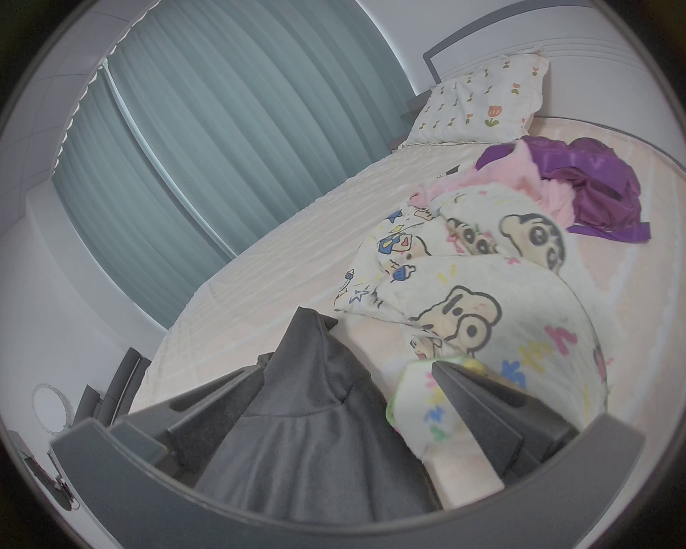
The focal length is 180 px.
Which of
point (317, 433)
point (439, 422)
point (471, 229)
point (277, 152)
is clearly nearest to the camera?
point (439, 422)

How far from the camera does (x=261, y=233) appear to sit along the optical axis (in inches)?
52.28

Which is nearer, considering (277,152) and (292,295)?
(292,295)

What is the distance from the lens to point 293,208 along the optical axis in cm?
126.6

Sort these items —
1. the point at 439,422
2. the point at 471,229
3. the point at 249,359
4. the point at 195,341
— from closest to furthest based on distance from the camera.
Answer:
the point at 439,422 < the point at 471,229 < the point at 249,359 < the point at 195,341

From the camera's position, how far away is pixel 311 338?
0.184 metres

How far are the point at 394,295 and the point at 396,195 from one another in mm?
364

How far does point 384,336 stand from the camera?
17.4 cm

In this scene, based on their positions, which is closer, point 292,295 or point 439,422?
point 439,422

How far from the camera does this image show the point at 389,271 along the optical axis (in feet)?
0.621

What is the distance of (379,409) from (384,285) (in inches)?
3.93

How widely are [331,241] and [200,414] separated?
1.329 ft

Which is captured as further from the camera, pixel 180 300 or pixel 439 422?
pixel 180 300

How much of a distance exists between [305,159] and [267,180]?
295 mm

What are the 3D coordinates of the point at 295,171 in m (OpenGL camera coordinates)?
(-0.317, 0.693, -1.131)

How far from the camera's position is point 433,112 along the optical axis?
62.6 centimetres

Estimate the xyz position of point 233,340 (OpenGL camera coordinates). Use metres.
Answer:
(-0.225, -0.136, -0.339)

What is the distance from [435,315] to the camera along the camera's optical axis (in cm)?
10.5

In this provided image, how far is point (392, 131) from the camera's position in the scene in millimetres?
1099

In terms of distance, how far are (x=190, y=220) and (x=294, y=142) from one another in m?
0.980

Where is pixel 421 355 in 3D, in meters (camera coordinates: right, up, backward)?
(0.062, -0.063, -0.132)

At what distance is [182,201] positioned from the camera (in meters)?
1.063

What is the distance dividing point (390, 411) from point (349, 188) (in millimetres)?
783
